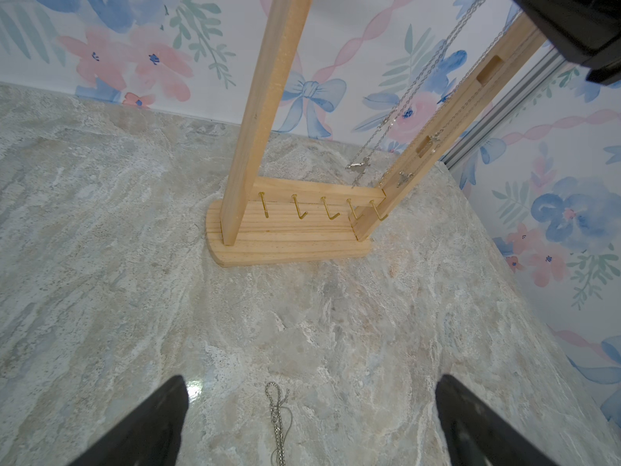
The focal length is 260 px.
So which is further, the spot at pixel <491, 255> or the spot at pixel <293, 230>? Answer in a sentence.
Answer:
Between the spot at pixel <491, 255> and the spot at pixel <293, 230>, the greater distance from the camera belongs to the spot at pixel <491, 255>.
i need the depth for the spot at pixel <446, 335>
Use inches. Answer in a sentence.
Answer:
Judging by eye, the spot at pixel <446, 335> is 16.1 inches from the camera.
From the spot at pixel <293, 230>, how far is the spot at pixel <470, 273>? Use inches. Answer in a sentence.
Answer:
The spot at pixel <293, 230> and the spot at pixel <470, 273> sit about 15.3 inches from each other.
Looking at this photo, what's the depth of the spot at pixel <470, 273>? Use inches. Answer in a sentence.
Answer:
The distance from the camera to the spot at pixel <470, 273> is 20.5 inches.
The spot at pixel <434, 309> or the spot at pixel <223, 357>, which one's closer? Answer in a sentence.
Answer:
Of the two, the spot at pixel <223, 357> and the spot at pixel <434, 309>, the one nearest the camera is the spot at pixel <223, 357>.
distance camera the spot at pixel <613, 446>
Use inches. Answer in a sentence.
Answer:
The depth of the spot at pixel <613, 446> is 17.5 inches.
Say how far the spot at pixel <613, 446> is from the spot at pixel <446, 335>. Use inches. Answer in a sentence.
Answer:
A string stretched from the spot at pixel <613, 446> to the spot at pixel <446, 335> would measure 14.8 inches.
